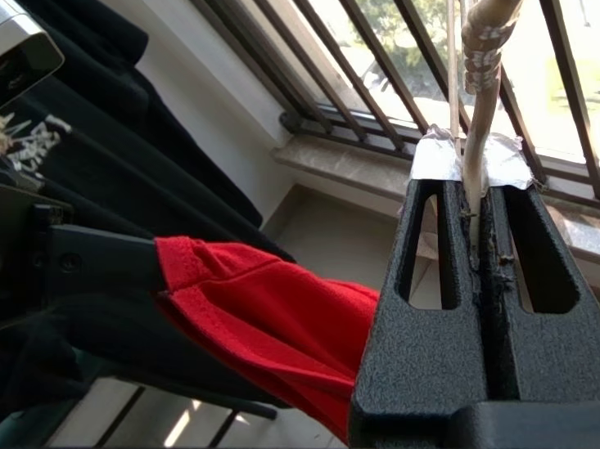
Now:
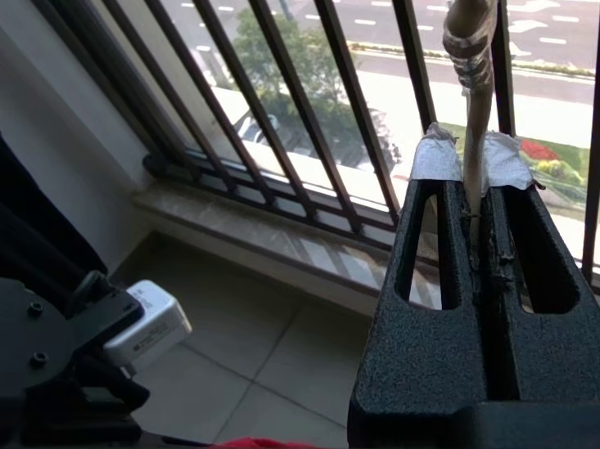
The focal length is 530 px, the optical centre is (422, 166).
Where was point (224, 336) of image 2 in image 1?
[369, 278]
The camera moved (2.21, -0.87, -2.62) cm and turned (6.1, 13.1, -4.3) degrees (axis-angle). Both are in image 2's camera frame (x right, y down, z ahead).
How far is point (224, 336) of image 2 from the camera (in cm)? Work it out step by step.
In image 1: (369, 278)
Lens distortion: small
With the camera's turn undone = (369, 278) rotated by (-6.1, -13.1, 4.3) degrees = (226, 337)
Shift in x = 226 − 224 = 2 px, too small to triangulate
Depth ≈ 150.1 cm
